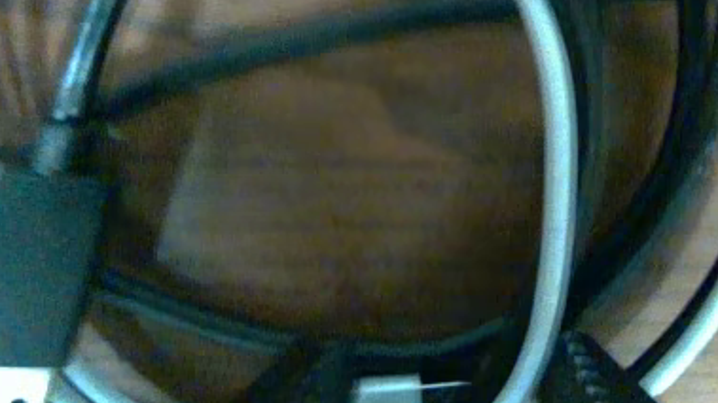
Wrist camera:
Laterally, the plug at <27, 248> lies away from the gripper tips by 1.9 inches to the left.
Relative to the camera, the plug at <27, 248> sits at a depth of 2.8 inches.
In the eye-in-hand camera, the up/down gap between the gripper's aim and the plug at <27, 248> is 1.2 inches up.
